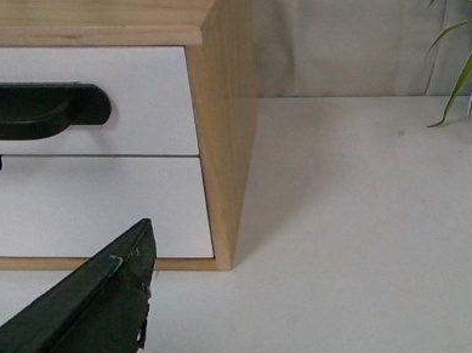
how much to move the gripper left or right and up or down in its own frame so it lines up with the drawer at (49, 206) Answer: left by 19.7cm; down by 16.2cm
